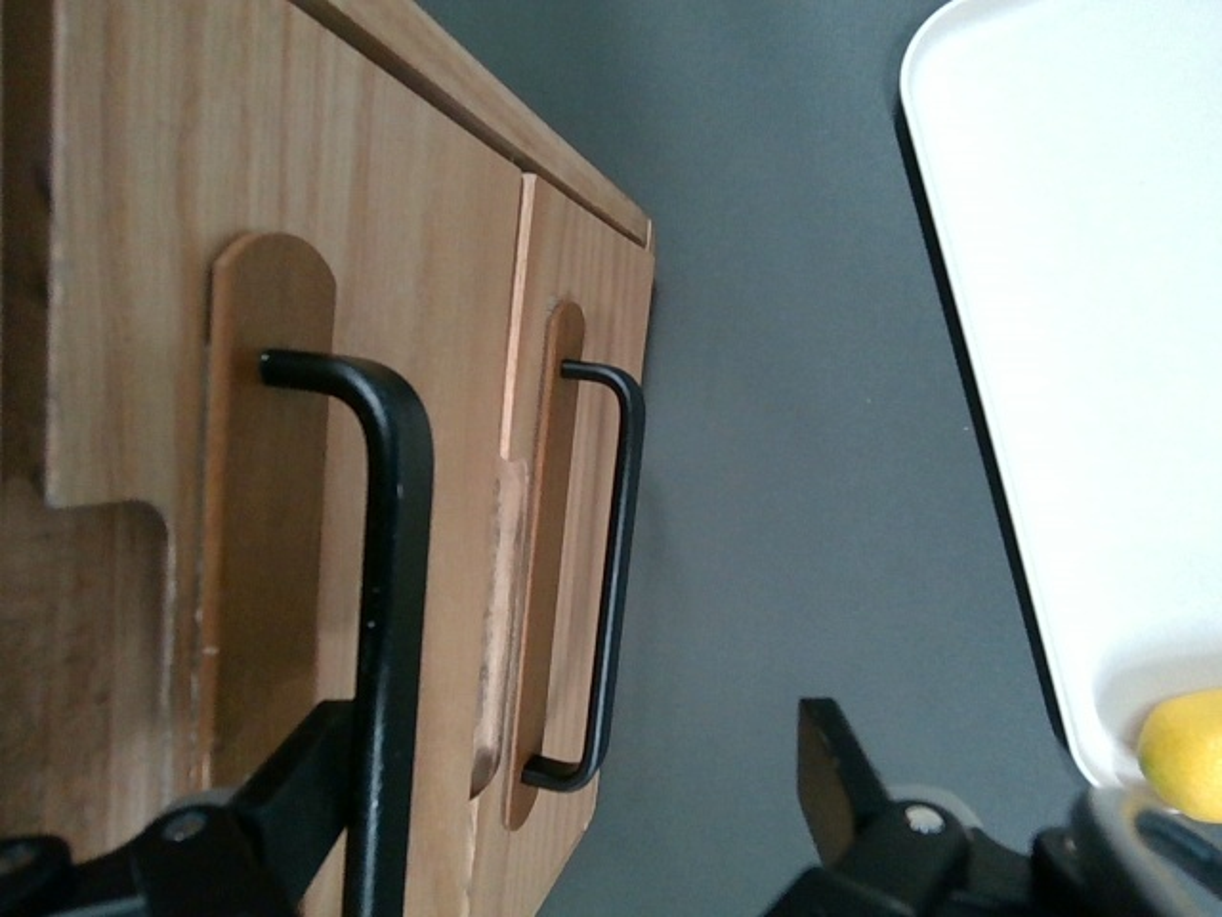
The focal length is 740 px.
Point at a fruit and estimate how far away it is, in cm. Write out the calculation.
Pixel: (1180, 730)
Edge pixels: (1179, 696), (1179, 810)
Size in pixels = 810 - 696 = 114 px
Actual size: about 4.7 cm
Depth = focal length * actual size / size in pixels = 740 * 4.7 / 114 = 30.5 cm
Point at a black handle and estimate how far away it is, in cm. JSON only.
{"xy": [545, 772], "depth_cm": 29.3}
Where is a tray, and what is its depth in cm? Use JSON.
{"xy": [1066, 115], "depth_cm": 32.7}
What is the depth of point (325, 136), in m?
0.150
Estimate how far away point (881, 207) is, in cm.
35.7
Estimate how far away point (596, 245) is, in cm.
30.0
